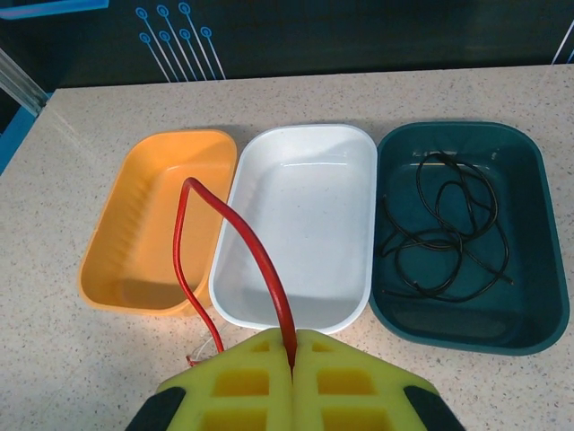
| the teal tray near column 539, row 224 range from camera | 0.332m |
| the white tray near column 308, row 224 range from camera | 0.436m |
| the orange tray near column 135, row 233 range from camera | 0.474m |
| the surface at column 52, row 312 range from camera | 0.456m |
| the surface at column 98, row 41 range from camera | 0.587m |
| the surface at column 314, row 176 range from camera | 0.465m |
